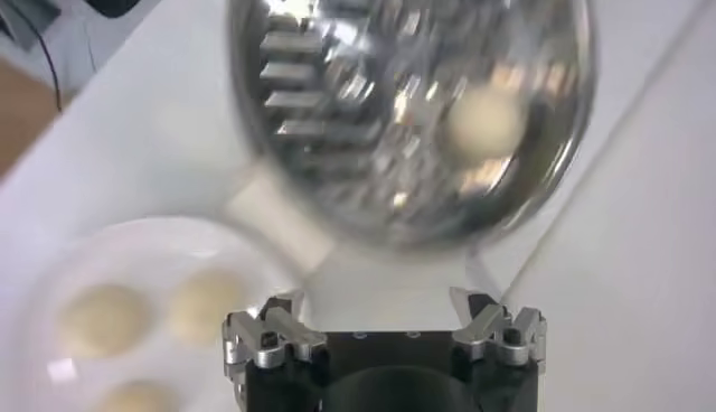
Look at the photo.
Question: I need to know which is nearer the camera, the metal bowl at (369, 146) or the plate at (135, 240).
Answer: The metal bowl, it seems.

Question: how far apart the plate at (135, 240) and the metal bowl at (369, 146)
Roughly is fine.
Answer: I'd say 28 cm.

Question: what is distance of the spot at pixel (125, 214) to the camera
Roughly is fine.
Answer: I'd estimate 41 cm.

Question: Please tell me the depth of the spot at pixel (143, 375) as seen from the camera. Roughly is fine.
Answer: Roughly 42 cm.

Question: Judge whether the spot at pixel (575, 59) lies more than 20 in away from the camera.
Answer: nope

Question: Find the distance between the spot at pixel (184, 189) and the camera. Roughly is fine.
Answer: I'd say 42 cm.

